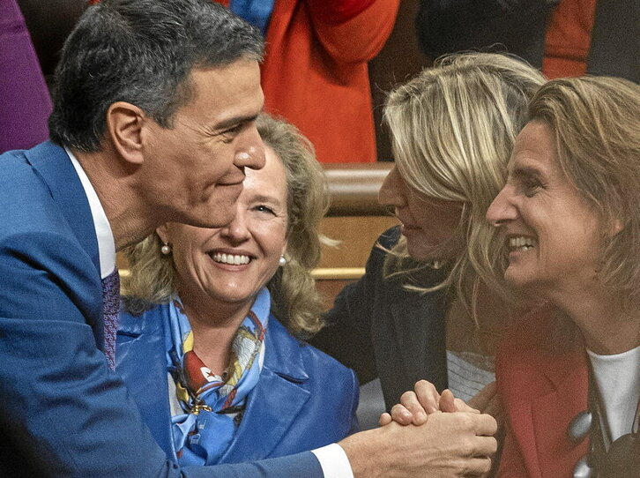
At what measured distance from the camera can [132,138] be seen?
11.8 feet

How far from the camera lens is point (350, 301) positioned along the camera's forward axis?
4723 mm

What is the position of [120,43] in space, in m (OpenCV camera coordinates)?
(-0.36, -0.35, 3.50)

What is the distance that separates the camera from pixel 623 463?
152 inches

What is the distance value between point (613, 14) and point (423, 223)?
63 cm

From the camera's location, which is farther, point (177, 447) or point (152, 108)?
point (177, 447)

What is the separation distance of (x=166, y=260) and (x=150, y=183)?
34.3 inches

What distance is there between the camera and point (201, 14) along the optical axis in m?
3.57

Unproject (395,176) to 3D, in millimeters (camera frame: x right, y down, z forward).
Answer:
(172, -142, 4477)

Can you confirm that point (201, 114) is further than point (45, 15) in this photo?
No

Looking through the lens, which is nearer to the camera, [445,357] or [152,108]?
[152,108]

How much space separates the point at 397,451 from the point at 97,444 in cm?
82

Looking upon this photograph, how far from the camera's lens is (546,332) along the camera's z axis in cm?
403

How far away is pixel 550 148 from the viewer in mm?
3783

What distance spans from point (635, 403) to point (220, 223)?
89 centimetres

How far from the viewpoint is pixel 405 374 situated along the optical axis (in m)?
4.45

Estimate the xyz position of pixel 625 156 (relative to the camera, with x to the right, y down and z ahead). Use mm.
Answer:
(563, -152, 3619)

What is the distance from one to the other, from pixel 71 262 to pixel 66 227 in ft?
0.33

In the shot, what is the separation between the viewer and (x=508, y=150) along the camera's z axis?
4.04m

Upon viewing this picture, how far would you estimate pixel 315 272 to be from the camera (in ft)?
15.6

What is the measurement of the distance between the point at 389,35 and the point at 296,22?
228 millimetres
